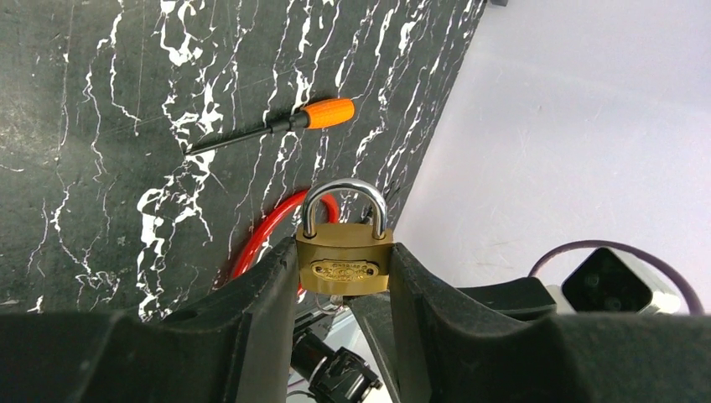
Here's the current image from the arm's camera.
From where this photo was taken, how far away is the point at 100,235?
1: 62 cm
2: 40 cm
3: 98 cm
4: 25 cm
4

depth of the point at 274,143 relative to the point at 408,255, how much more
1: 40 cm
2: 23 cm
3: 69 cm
2

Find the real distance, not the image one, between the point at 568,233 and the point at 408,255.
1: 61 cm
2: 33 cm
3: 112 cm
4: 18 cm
1

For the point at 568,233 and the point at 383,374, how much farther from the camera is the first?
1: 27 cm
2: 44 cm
2

